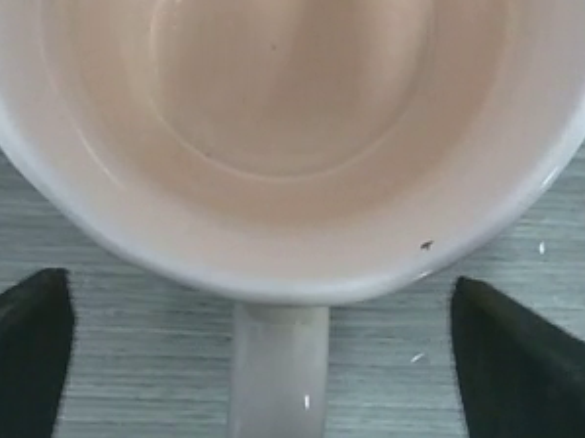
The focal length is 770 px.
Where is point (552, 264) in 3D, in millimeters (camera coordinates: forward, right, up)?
(198, 66, -12)

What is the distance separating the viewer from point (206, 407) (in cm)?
20.0

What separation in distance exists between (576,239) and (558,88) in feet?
0.353

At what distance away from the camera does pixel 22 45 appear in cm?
10.1

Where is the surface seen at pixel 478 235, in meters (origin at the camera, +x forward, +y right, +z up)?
(0.099, 0.024, -0.002)

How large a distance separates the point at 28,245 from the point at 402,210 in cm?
11.9

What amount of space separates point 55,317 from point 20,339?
0.019m

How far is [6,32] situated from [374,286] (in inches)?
2.30

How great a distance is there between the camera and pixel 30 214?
0.192 m

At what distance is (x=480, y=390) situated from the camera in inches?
5.16

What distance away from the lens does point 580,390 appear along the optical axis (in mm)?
91

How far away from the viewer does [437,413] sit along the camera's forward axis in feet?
0.663

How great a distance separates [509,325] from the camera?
0.382 feet

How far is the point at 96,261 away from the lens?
0.194m

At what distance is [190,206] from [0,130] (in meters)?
0.027

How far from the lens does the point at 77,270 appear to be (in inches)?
7.66

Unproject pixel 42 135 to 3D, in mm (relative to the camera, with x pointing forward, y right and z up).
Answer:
(98, -33, 11)
